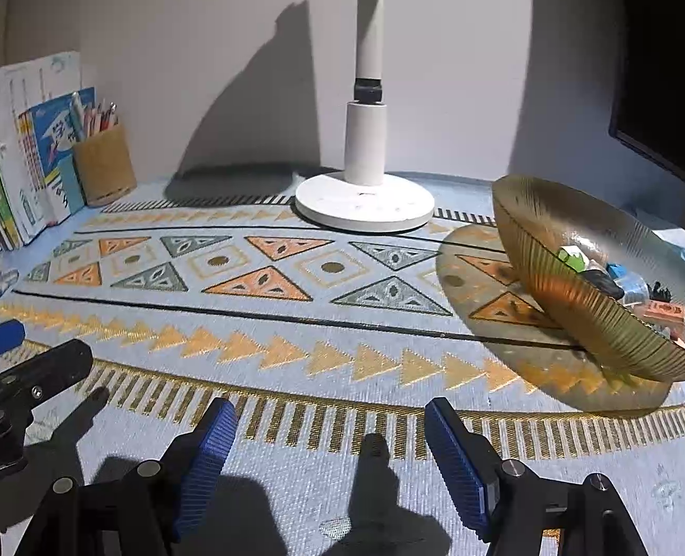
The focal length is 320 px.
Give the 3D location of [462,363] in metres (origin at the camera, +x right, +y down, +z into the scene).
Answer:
(0.074, 0.050, 0.183)

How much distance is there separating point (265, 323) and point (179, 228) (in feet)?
0.63

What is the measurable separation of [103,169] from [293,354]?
453 mm

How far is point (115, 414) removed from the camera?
138 millimetres

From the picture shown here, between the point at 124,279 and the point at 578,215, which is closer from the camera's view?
the point at 124,279

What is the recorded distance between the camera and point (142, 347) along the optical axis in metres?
0.18

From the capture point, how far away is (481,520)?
0.06 m

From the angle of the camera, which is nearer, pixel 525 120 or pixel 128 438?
pixel 128 438

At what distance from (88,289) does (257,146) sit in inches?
12.04

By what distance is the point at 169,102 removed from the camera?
0.40 meters

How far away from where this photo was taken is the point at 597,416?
14.5 centimetres

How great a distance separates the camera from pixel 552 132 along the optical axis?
0.36 m

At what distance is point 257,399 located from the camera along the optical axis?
0.517ft

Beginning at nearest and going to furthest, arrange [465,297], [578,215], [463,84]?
1. [465,297]
2. [578,215]
3. [463,84]

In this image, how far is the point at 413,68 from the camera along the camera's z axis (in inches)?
13.77

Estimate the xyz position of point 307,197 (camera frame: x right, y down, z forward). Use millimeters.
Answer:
(-37, -87, 340)

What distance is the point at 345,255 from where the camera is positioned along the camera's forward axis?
0.28m

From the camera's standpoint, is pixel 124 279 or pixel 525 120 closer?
pixel 124 279

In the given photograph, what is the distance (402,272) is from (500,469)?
0.655 ft

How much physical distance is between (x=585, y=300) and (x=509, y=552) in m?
0.15

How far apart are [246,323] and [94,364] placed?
114 mm

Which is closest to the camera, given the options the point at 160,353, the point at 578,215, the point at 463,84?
the point at 160,353

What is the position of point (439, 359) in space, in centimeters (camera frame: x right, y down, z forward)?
(5.9, 4.8, 18.5)
